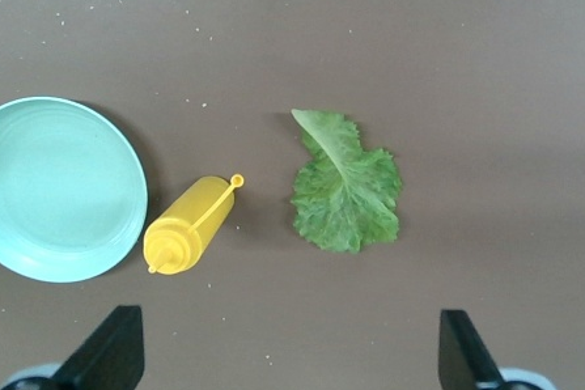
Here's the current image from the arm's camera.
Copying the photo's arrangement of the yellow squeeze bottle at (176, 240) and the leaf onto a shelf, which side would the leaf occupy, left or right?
right
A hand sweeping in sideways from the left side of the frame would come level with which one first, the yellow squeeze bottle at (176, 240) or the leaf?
the yellow squeeze bottle
